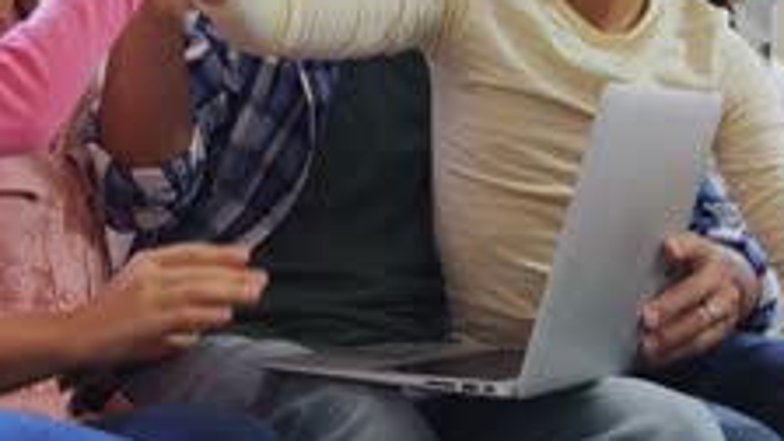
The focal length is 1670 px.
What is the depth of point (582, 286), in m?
1.19
